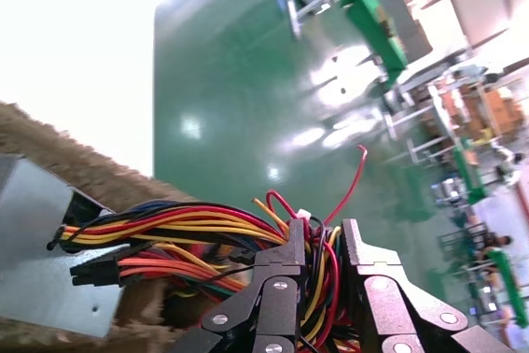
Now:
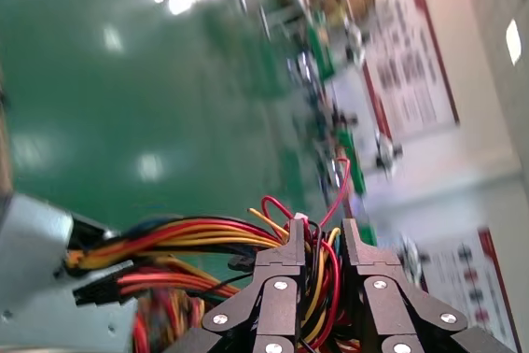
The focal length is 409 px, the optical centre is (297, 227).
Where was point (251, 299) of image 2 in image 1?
on the gripper
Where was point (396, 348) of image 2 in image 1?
on the gripper
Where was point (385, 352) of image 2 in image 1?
on the gripper
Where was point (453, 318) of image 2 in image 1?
on the gripper
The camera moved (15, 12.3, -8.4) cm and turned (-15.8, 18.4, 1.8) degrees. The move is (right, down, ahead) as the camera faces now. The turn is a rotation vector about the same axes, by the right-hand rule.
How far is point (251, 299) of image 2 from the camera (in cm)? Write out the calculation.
Same point in image 1: it moves with the camera, so can't triangulate
Depth by eye ≈ 10.8 cm
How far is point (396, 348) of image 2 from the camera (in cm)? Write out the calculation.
Same point in image 1: it moves with the camera, so can't triangulate
Depth by eye ≈ 8.8 cm
